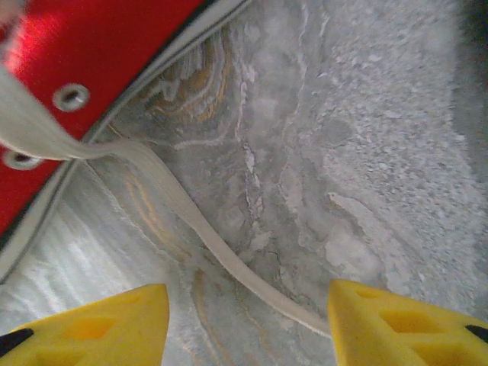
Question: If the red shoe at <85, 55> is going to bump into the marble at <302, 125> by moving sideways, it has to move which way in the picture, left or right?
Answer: right

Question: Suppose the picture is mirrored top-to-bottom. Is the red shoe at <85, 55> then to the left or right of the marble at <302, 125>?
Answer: left

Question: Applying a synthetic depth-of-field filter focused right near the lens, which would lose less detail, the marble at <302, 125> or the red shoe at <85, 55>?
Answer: the red shoe

